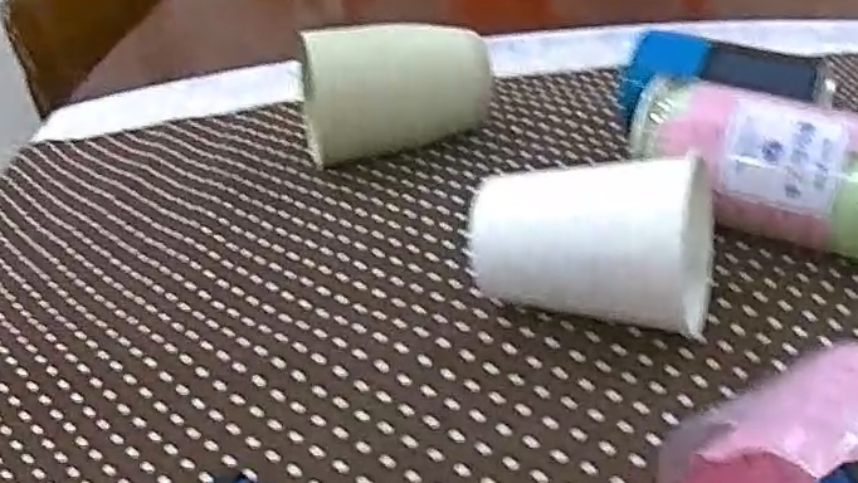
Placing a thin print of this photo face down on a lightbox and looking down through the paper, which side would the pink-and-green labelled jar appear on: right or left?
[A] left
[B] right
Answer: [A] left
If the image were mirrored left to right before planning, on which side, right or left, would the pink-and-green labelled jar appear?
[A] right
[B] left
Answer: [B] left
If a depth image from this camera shows near things brighter, would the pale green cup at pixel (395,89) appear darker than the white paper cup at pixel (594,247)?
[A] yes
[B] no
Answer: [A] yes
